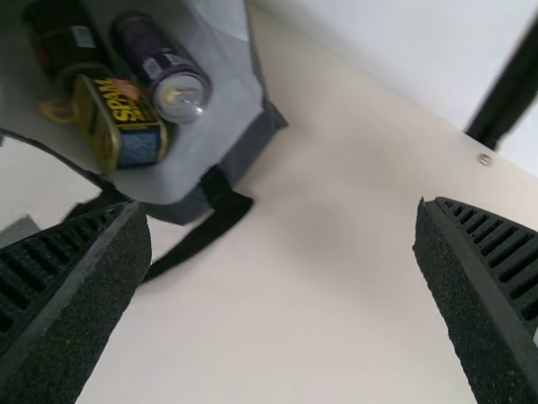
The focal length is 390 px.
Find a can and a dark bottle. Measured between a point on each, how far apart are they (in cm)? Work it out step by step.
Can: at (177, 86), depth ≈ 36.8 cm
Dark bottle: at (69, 49), depth ≈ 37.9 cm
Difference in the image plane ≈ 11.8 cm
Depth difference = 37.9 - 36.8 = 1.1 cm
Total distance = √(difference in the image plane² + depth difference²) = √(11.8² + 1.1²) = 11.9 cm
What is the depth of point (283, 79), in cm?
46.9
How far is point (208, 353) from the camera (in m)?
0.305
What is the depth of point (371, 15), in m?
0.424
